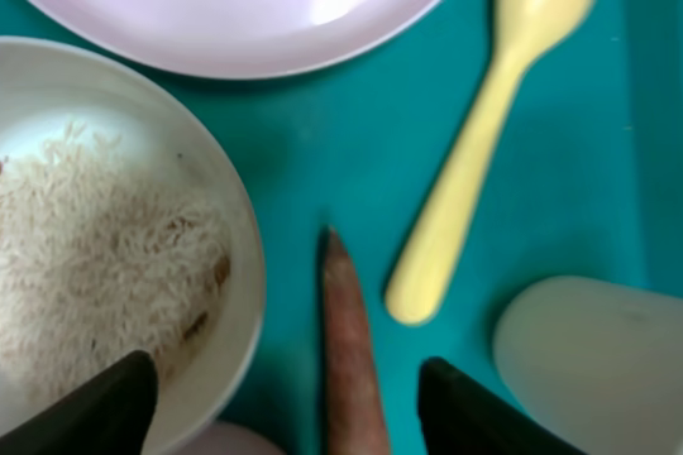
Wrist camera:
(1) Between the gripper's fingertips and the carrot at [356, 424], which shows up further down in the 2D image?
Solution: the carrot at [356, 424]
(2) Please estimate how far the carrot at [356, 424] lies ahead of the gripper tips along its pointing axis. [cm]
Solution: 3.6
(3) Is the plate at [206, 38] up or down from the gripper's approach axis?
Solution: up
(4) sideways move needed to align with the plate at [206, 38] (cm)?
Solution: 2.6 to the left
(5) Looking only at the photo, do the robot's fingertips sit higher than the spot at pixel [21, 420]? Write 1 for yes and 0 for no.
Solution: 1
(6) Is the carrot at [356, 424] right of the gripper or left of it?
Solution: right
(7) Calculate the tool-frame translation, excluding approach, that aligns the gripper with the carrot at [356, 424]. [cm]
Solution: 2.6 to the right, then 6.2 down
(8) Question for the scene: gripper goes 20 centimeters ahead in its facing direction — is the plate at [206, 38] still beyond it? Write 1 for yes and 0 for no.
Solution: 0
